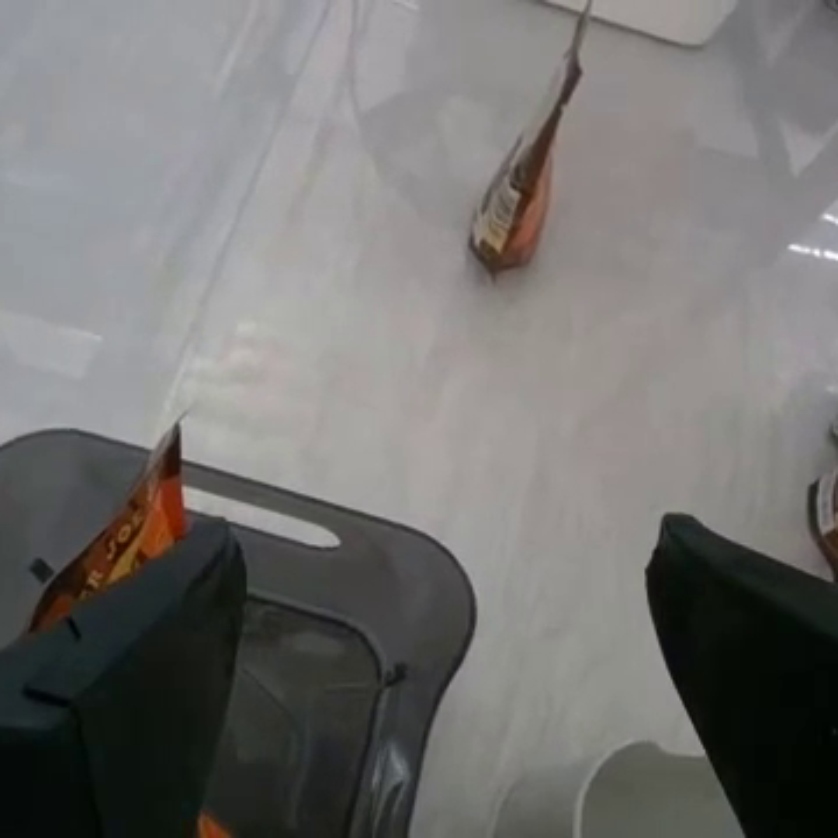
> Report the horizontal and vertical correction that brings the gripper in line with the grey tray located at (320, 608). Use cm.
Left by 3.1 cm; down by 10.2 cm.
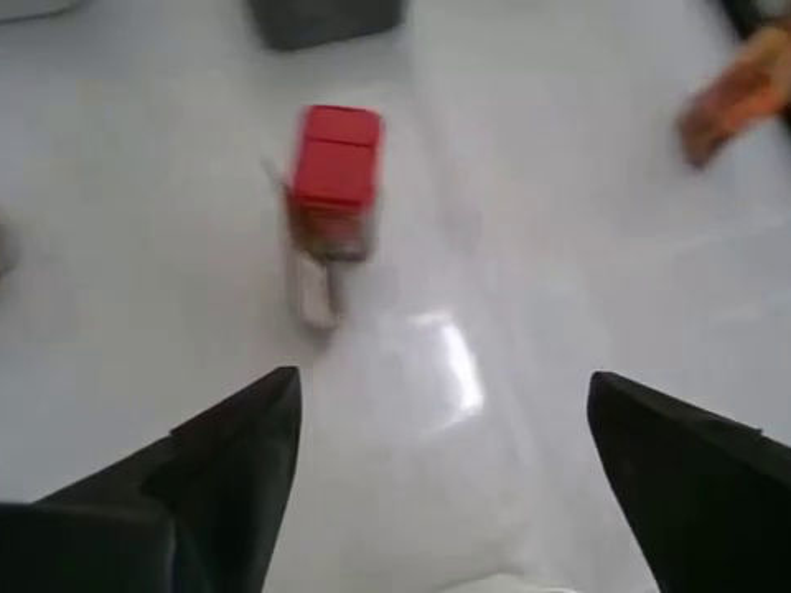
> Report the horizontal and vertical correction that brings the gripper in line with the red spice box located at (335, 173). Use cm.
Left by 4.6 cm; up by 1.8 cm.
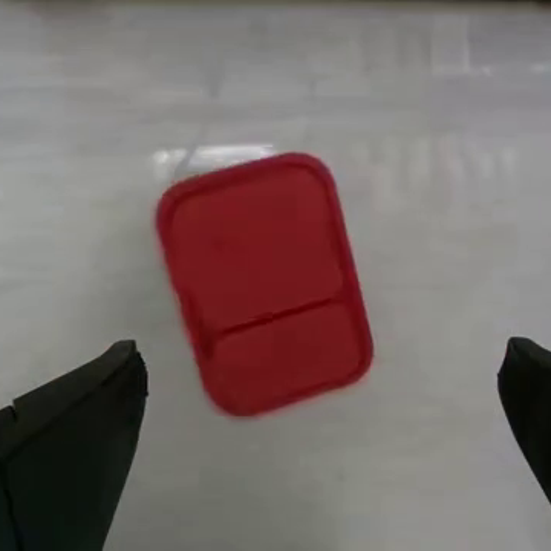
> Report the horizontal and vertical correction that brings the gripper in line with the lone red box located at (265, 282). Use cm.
Left by 1.3 cm; up by 1.2 cm.
